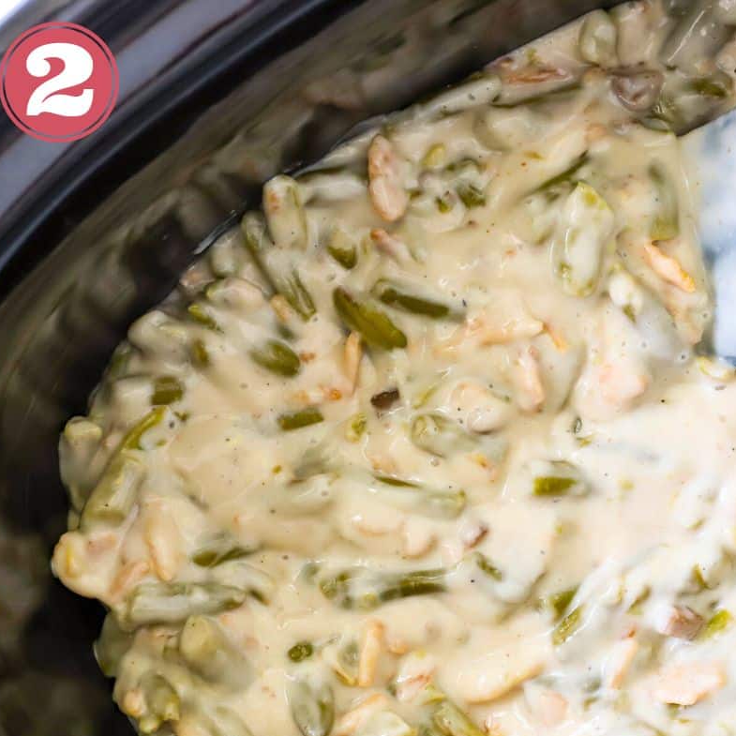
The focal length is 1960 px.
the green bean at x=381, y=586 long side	3 cm.
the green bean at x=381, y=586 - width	1 cm.
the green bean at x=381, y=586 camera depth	54 cm.
